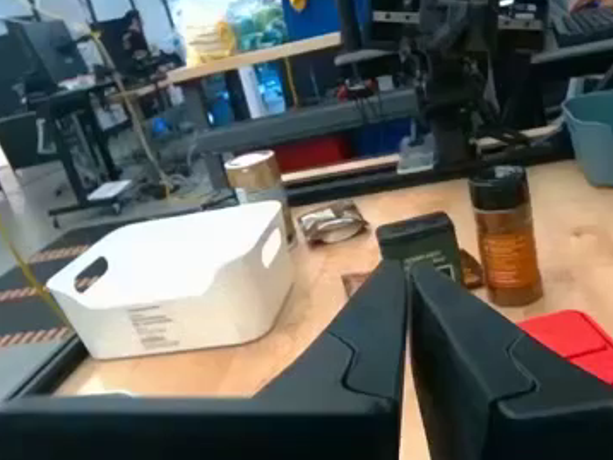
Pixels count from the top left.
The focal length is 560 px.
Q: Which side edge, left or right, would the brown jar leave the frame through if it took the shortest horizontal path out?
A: Right.
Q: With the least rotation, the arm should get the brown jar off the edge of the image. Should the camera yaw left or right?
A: Left.
